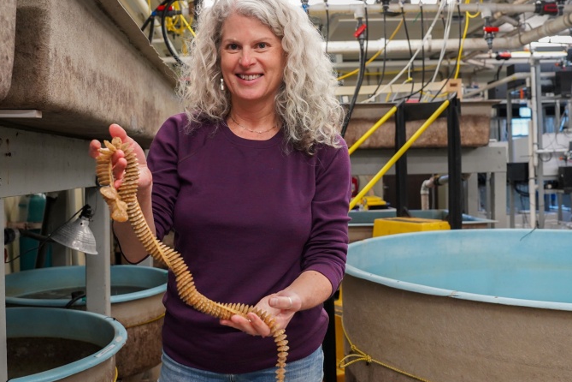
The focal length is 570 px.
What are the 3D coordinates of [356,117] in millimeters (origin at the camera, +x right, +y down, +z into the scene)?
(417, -430, 3385)

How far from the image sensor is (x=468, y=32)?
6646mm

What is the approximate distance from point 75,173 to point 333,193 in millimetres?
854

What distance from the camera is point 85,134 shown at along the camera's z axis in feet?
4.96

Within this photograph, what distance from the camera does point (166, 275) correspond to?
2595 millimetres

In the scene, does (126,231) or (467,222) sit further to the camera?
(467,222)

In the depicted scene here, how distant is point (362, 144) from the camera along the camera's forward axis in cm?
339

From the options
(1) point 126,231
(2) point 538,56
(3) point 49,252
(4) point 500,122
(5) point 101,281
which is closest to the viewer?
(1) point 126,231

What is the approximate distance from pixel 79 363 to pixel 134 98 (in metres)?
0.66

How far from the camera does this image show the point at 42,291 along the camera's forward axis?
95.4 inches

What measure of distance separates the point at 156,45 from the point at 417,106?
309 centimetres

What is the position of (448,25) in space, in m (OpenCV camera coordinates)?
(0.92, -0.94, 3.27)

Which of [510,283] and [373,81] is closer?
[510,283]

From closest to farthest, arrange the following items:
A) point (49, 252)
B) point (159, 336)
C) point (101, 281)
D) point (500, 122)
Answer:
point (101, 281)
point (159, 336)
point (49, 252)
point (500, 122)

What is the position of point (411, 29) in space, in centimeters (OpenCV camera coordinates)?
(154, -198, 709)

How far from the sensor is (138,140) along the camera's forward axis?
2.07 metres

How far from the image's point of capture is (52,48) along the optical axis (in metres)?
0.82

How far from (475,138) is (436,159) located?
253mm

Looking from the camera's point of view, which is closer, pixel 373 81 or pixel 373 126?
pixel 373 126

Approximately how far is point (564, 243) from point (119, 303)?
1778mm

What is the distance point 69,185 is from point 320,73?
784 millimetres

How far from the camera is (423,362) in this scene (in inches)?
58.9

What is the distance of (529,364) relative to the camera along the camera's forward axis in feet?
4.36
